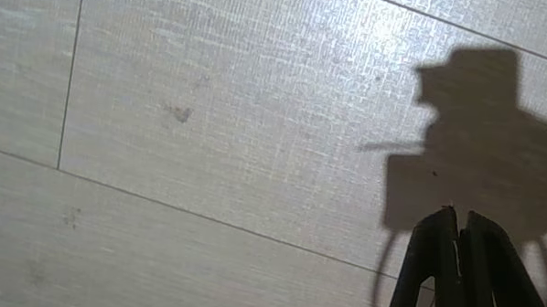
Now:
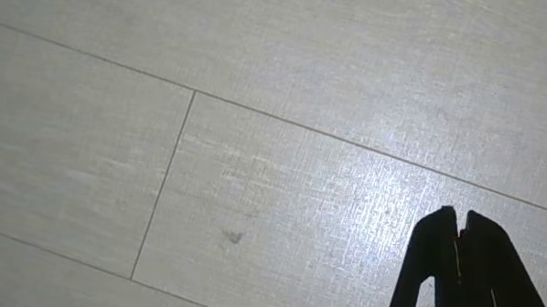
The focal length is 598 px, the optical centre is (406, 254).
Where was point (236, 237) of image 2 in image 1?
[183, 113]
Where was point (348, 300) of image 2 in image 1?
[331, 192]
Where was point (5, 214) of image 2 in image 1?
out of view
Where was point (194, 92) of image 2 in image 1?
out of view
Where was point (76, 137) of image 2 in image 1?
out of view
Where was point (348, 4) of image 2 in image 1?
out of view
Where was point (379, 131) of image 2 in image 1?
out of view
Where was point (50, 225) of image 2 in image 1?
out of view
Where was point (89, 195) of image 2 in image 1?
out of view
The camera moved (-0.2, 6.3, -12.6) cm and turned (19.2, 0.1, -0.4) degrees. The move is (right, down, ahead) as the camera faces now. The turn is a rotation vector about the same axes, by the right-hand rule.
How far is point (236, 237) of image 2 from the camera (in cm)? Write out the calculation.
In image 1: (183, 113)
Lens distortion: small
Corrected for the turn = (183, 113) rotated by (-19.2, -0.1, 0.4) degrees = (187, 315)
Disparity in y = 315 − 237 = 78 px
Pixels from centre = 315 − 254 = 61 px
Depth = (focal length × move down − pixels from centre × move ahead) / disparity = (598 × 6.3 − 61 × (-12.6)) / 78 = (3767.4 − (-768.6)) / 78 = 4536 / 78 = 58.2 cm
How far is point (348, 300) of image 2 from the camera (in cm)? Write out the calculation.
In image 1: (331, 192)
Lens distortion: small
Corrected for the turn = (331, 192) rotated by (-19.2, -0.1, 0.4) degrees = (328, 395)
Disparity in y = 395 − 300 = 95 px
Pixels from centre = 395 − 254 = 141 px
Depth = (focal length × move down − pixels from centre × move ahead) / disparity = (598 × 6.3 − 141 × (-12.6)) / 95 = (3767.4 − (-1776.6)) / 95 = 5544 / 95 = 58.4 cm
